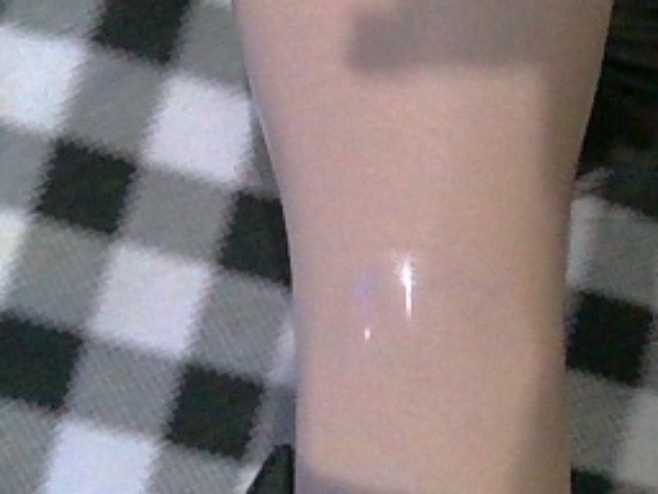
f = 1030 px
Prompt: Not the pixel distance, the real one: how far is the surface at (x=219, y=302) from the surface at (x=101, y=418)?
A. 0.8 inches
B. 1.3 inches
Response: A.

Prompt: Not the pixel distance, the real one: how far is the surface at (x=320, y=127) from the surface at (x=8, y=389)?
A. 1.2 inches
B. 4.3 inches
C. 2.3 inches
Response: C.

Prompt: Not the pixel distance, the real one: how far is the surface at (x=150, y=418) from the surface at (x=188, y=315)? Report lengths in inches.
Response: 0.5 inches

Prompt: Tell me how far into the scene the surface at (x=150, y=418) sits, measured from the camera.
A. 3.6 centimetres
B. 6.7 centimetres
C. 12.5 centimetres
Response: C.

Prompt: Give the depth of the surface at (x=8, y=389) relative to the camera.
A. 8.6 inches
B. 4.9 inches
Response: B.

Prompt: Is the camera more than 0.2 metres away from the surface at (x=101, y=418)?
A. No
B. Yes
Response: A.

